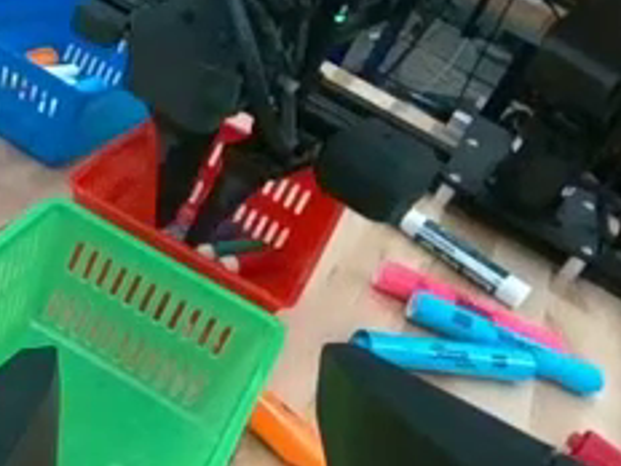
How much distance separates the camera from pixel x=547, y=14 in cm? Round it. Return JSON. Answer: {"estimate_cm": 182}
How much distance separates the camera from pixel x=566, y=188 in cm? Round it. Return JSON. Answer: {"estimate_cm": 70}
How much distance separates the camera from pixel x=54, y=111 in cm? Round it. Return JSON. Answer: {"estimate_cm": 46}
How much distance separates the camera from pixel x=319, y=312 in cm? Round it. Return JSON. Answer: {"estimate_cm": 49}
How much distance separates the camera from pixel x=461, y=140 in cm? Round it. Return JSON. Answer: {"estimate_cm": 77}
How much distance separates the camera from pixel x=84, y=231 in cm? Round it. Return JSON. Answer: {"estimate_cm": 35}
What's the z-distance of pixel x=386, y=194 from the camera in cm? Round it. Return JSON. Answer: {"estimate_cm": 37}
